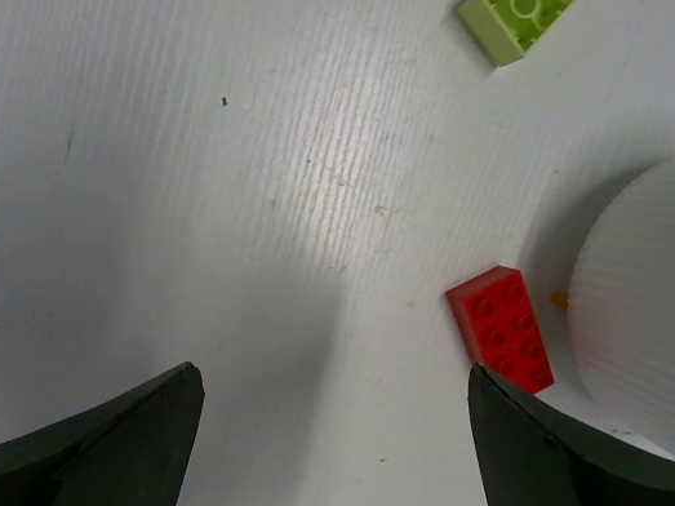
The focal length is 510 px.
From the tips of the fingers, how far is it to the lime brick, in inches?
6.4 in

